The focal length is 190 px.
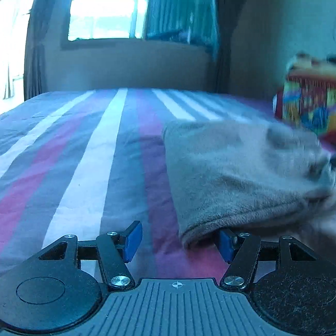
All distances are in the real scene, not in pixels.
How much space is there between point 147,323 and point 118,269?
0.030 metres

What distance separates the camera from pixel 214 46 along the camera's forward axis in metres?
1.663

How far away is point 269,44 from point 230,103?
1.295m

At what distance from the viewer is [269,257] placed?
0.079 meters

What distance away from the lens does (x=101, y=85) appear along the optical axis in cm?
156.3

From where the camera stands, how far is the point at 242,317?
0.130ft

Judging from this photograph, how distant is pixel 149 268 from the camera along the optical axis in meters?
0.127

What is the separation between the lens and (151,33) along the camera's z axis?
62.77 inches

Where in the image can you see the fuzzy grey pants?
[242, 175]

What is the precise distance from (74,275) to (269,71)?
206.4cm

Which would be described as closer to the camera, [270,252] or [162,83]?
[270,252]

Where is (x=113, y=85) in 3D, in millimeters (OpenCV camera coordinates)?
(-512, -765, 1592)

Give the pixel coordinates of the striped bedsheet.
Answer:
(86,154)

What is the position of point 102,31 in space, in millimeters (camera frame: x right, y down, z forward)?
(-670, -1365, 1455)

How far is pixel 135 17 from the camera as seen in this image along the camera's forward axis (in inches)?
58.14

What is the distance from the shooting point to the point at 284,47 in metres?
1.245

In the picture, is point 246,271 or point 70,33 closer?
point 246,271

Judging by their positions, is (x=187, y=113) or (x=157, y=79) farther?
(x=157, y=79)

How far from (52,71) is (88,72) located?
1.237 feet
